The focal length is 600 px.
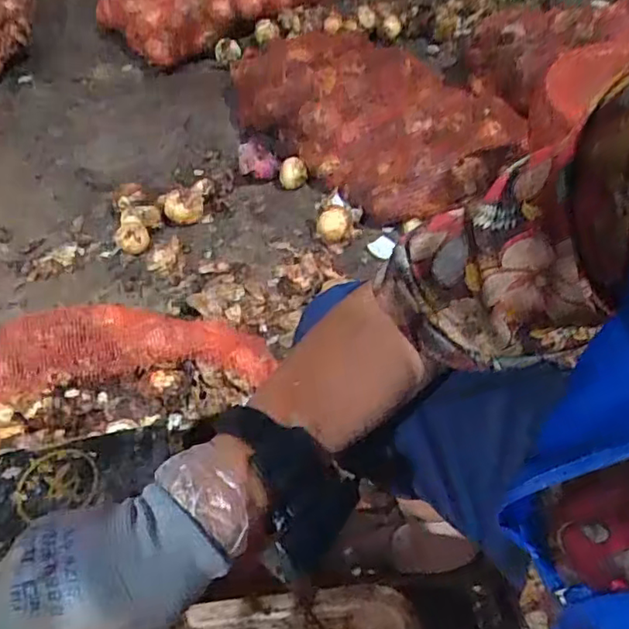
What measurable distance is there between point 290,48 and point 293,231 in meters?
0.449

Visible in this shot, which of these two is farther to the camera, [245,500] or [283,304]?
[283,304]

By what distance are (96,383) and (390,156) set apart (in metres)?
0.682

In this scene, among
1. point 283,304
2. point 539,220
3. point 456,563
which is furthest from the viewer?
point 283,304

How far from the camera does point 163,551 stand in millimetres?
306

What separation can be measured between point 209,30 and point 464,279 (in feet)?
4.727

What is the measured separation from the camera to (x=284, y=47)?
1348 millimetres

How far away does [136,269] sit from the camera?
1.165m

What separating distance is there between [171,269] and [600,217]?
3.120 feet

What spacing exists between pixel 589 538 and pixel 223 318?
838 millimetres

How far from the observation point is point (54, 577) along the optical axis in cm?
28.2

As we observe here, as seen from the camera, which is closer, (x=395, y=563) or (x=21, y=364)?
(x=395, y=563)

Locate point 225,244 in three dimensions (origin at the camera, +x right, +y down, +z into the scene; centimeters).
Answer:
(-17.5, -13.8, 118.9)

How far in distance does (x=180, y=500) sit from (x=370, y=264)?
85.5 centimetres

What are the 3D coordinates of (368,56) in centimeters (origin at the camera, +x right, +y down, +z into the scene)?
(11.6, -55.7, 130.5)

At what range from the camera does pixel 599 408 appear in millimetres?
301

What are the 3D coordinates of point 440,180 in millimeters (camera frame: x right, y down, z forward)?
(237, -253, 1137)

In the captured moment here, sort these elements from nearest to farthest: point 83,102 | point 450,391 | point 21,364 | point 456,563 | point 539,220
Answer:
point 539,220 < point 450,391 < point 456,563 < point 21,364 < point 83,102

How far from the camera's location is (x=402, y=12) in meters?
1.632

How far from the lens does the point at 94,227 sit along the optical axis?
50.51 inches

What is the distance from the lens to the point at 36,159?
1.384 m

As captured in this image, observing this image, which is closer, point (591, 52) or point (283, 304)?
point (591, 52)

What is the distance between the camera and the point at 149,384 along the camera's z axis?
863mm
